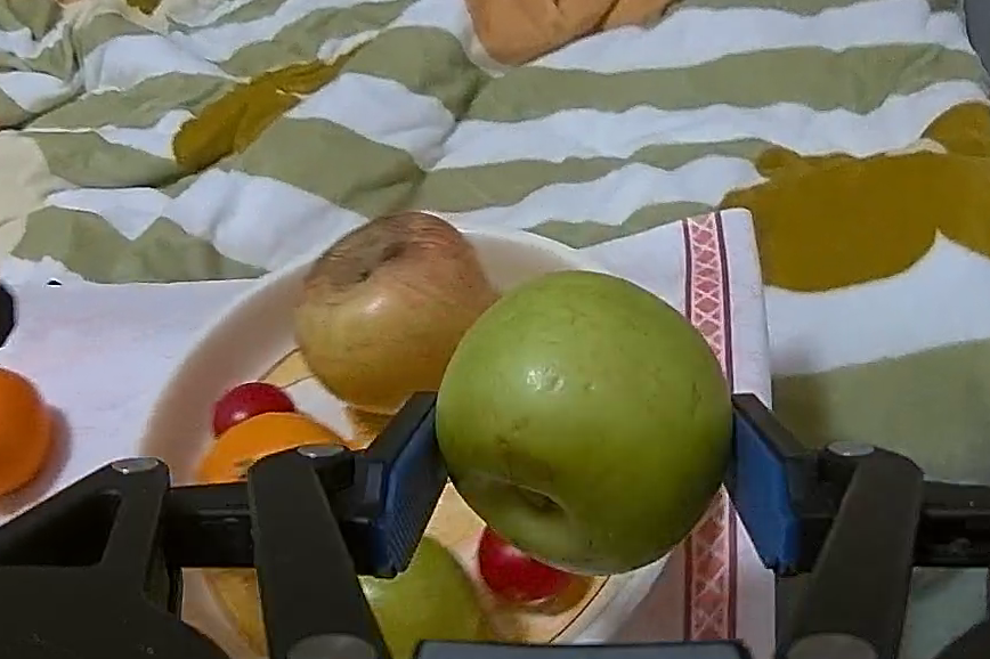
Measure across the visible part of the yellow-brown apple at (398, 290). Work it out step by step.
True size ≈ 7.0 cm
Edges: (331, 393), (444, 222)
Size in pixels = √((444 - 331)² + (393 - 222)²) = 205 px
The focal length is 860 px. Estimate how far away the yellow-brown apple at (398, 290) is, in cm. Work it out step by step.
Distance = focal length · true size / size in pixels = 860 · 7.0 / 205 = 29.4 cm
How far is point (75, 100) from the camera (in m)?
0.873
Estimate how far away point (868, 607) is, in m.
0.064
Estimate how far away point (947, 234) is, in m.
0.445
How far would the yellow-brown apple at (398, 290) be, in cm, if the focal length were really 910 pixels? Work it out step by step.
Distance = focal length · true size / size in pixels = 910 · 7.0 / 205 = 31.1 cm
